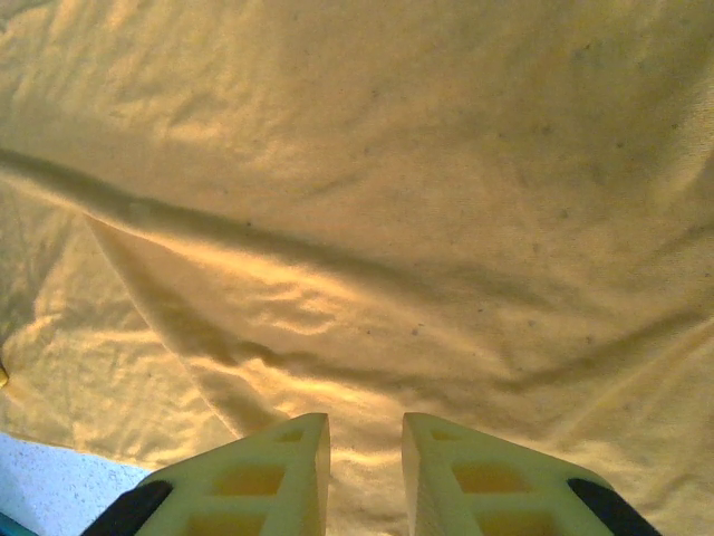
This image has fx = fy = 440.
Give an estimate of the distance between the surface at (399, 188) and the t-shirt at pixel (391, 169). (in cm) Roughly is fine. Just the number. Answer: 1
The surface at (0, 214) from the surface at (115, 132), distance? (in cm) Roughly is fine. Just the number. Answer: 17
Which sits closer to the camera, the t-shirt at pixel (391, 169) or the surface at (115, 132), in this frame? Answer: t-shirt at pixel (391, 169)
closer one? the surface at (416, 153) / the surface at (224, 359) Answer: surface at (416, 153)
Give me the depth of the surface at (383, 351). (in cm) Roughly is fine. Just the number. Answer: 20
Of the surface at (399, 188) and the surface at (0, 214), which has the smaller depth? Answer: surface at (399, 188)
What is the true 3D distance from the surface at (416, 153) to the surface at (224, 359)? (in cm) Roughly is fine. Just the number. Answer: 16
